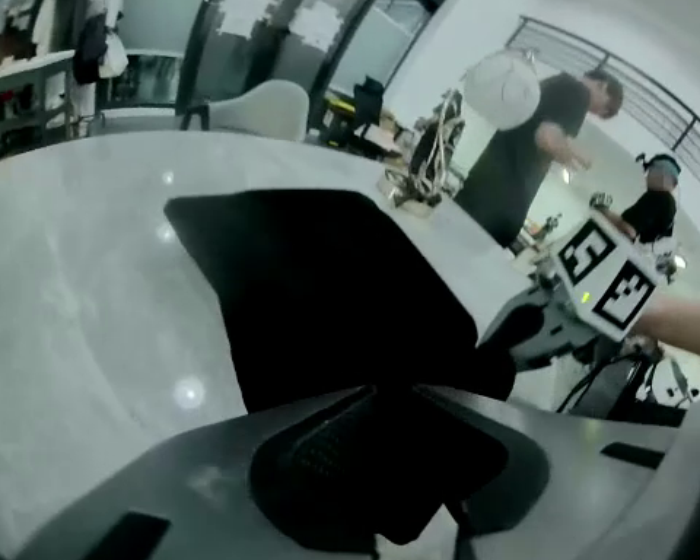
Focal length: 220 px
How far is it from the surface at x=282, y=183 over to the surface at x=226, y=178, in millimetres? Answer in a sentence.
The 3D distance between the surface at x=282, y=183 and the surface at x=226, y=178 comes to 80 millimetres.

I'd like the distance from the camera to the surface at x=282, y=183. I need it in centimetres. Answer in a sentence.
The surface at x=282, y=183 is at a depth of 31.8 centimetres.

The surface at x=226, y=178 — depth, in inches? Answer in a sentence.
Measured from the camera, the surface at x=226, y=178 is 10.8 inches away.

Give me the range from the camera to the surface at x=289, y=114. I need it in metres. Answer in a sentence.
In camera coordinates, the surface at x=289, y=114 has a depth of 0.826 metres.

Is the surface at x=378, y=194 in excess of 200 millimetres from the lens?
yes

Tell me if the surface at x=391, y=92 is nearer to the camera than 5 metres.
yes

